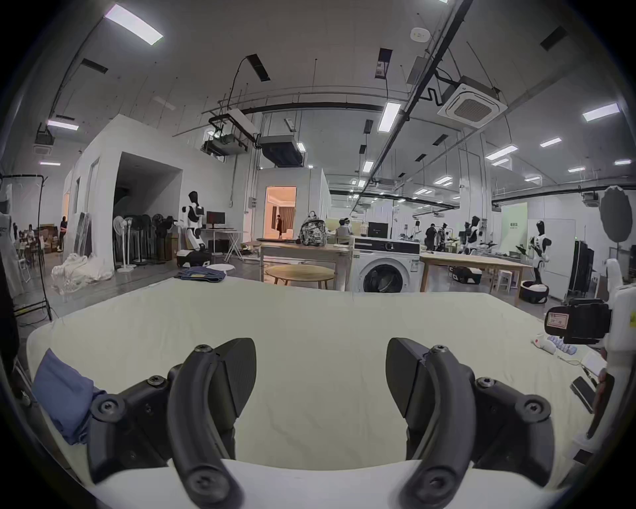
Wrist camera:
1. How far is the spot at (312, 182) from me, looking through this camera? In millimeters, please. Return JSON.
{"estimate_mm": 6345}
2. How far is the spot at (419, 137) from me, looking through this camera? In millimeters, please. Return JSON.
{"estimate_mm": 6167}
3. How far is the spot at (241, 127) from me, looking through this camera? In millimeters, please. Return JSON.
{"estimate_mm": 4079}
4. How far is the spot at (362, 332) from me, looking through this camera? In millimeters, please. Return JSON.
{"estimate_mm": 581}
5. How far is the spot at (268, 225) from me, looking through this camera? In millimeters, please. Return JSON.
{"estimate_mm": 6984}
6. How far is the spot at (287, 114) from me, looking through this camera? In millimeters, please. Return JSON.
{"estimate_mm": 5741}
